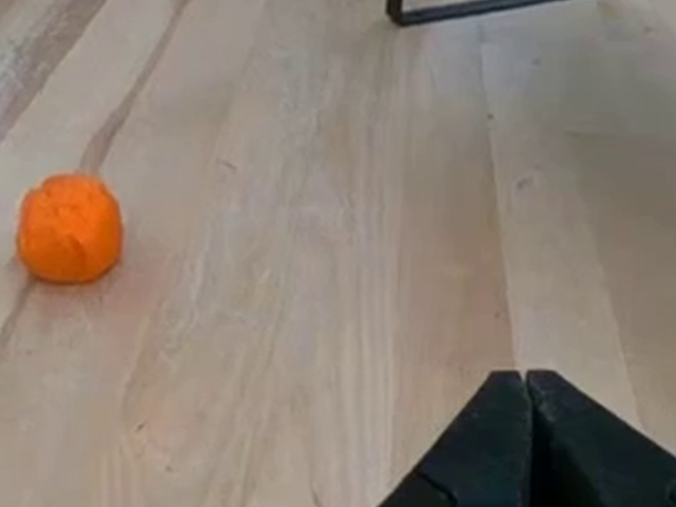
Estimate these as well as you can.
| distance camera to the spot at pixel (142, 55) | 469 mm. |
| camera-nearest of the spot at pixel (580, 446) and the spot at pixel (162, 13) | The spot at pixel (580, 446). |
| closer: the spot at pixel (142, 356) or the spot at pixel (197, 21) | The spot at pixel (142, 356). |
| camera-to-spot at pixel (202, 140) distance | 410 mm. |
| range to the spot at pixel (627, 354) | 317 mm. |
